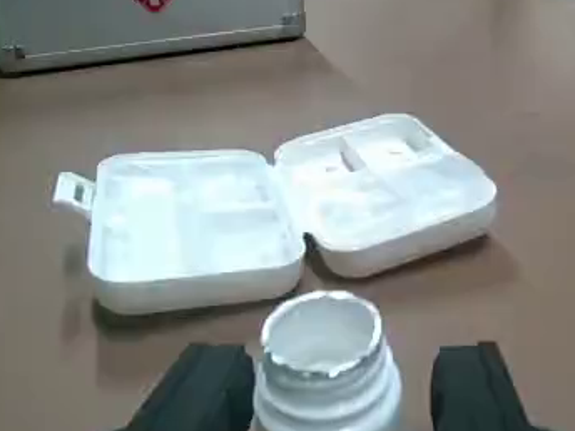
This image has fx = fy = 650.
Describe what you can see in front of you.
An open white bottle is between my dark gripper fingers, with an open white compartmented box behind it and part of a silver case in the background, all on a brown surface.
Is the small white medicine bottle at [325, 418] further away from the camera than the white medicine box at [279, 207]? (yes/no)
no
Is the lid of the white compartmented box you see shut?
No, it's open.
